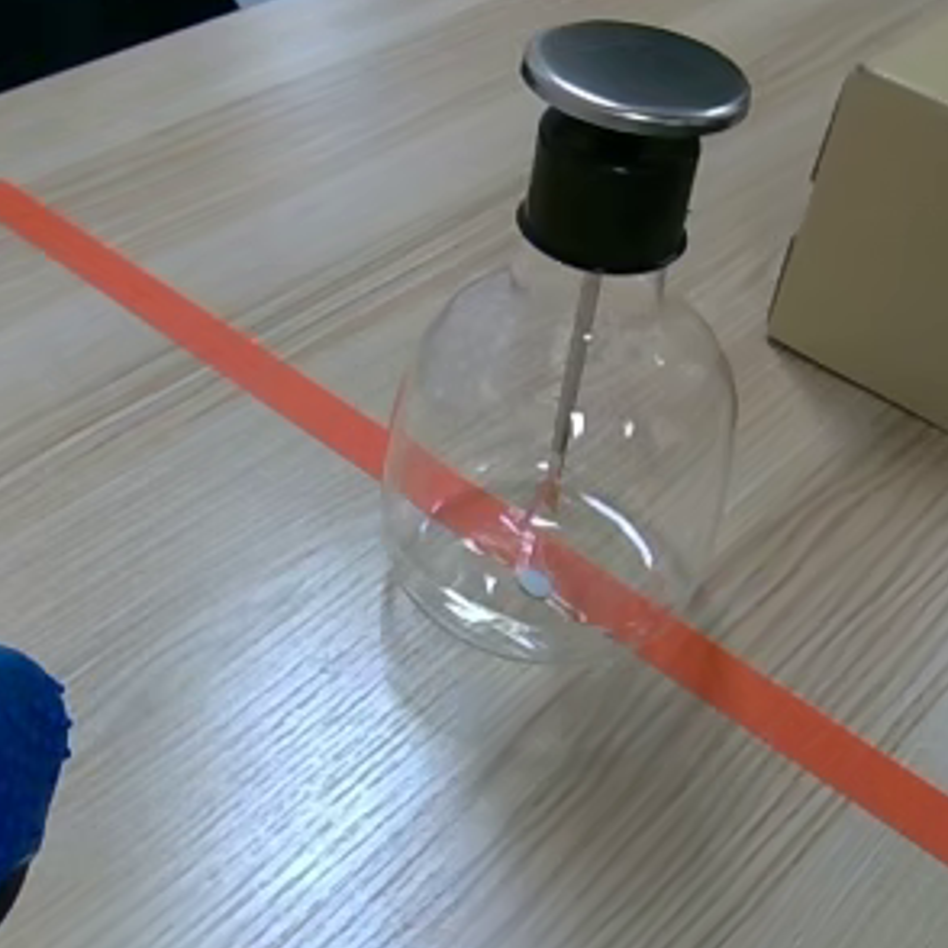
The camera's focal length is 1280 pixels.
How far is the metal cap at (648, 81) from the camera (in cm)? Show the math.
Physical size: about 4.7 cm
Edges: (528, 55), (745, 103)
Size in the image = sqrt((745 - 528)^2 + (103 - 55)^2) = 222 px
Depth = focal length * physical size / size in the image = 1280 * 4.7 / 222 = 27.1 cm
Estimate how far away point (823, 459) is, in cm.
42.7
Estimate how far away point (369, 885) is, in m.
0.309
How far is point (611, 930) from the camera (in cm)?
30.5
